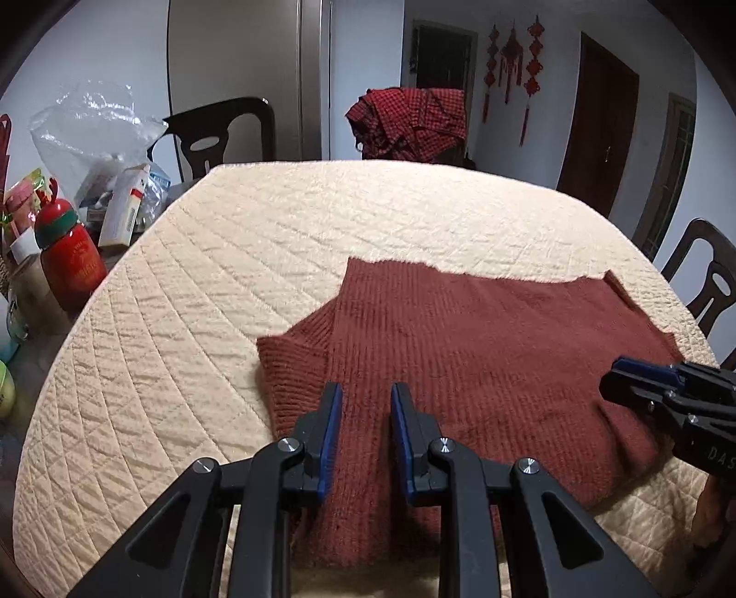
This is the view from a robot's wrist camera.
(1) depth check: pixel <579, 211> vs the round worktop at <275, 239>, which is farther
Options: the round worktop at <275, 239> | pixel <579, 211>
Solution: pixel <579, 211>
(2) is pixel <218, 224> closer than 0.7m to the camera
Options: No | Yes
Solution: Yes
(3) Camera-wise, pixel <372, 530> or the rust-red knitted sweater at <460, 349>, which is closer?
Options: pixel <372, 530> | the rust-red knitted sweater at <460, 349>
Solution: pixel <372, 530>
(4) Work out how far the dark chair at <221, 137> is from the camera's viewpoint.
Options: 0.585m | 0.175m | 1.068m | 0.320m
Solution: 0.585m
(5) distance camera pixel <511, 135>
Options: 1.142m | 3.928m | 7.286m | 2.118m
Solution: 2.118m
